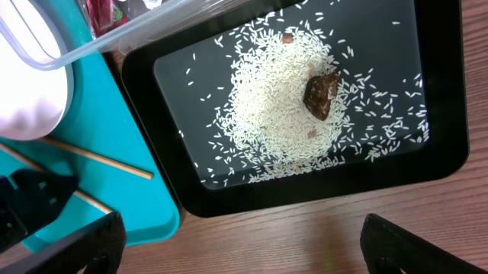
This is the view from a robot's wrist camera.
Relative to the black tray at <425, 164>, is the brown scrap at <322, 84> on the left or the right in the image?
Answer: Left
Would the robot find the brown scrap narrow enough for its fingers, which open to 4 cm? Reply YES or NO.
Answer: YES
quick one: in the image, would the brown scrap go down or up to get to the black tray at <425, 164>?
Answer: Down
